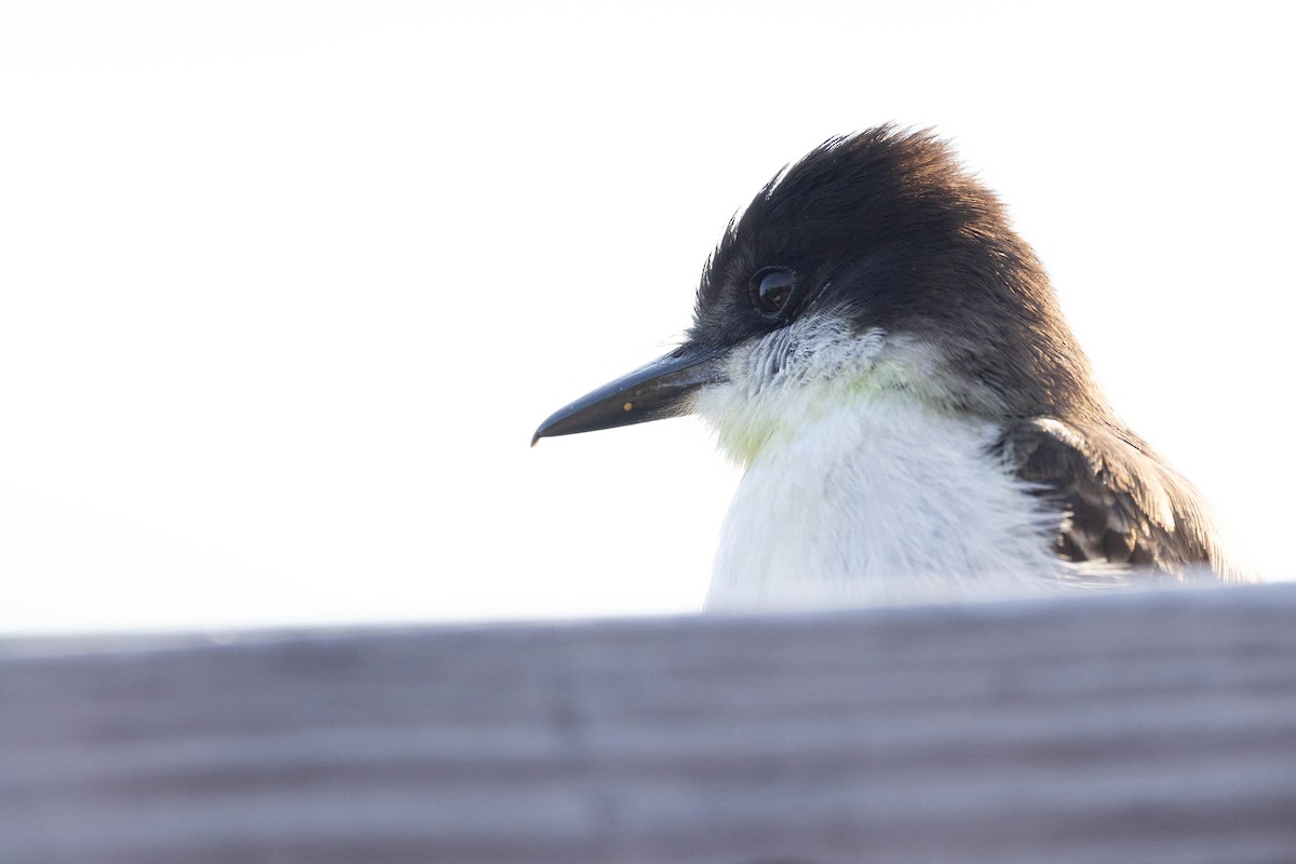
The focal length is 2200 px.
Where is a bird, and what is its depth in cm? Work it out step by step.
Pixel: (905, 400)
Edge pixels: (707, 265), (1246, 580)
Size in the image = √((1246 - 707)² + (580 - 265)²) = 624 px
Physical size ≈ 7.4 cm
Depth = focal length · physical size / size in the image = 2200 · 7.4 / 624 = 26.1 cm
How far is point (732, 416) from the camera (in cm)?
28.7
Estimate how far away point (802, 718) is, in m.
0.142
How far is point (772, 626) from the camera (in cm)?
14.2
